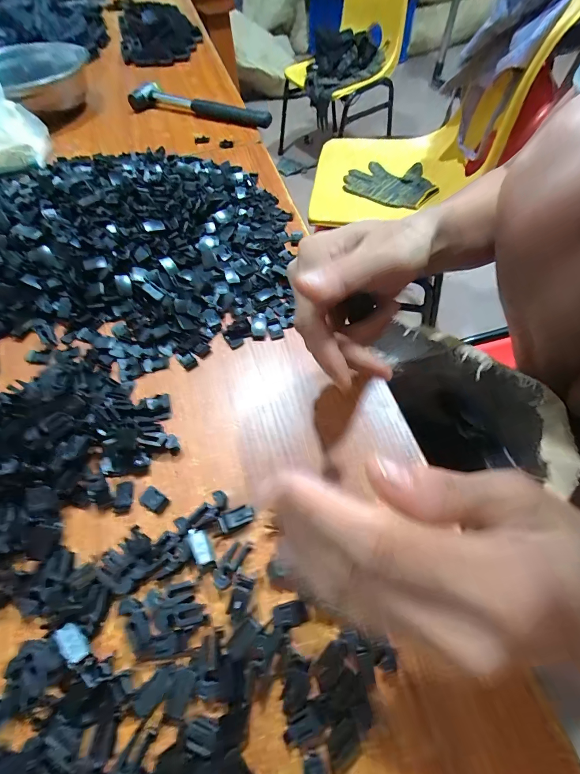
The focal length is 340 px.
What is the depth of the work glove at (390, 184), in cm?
75.1
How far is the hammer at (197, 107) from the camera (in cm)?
51.7
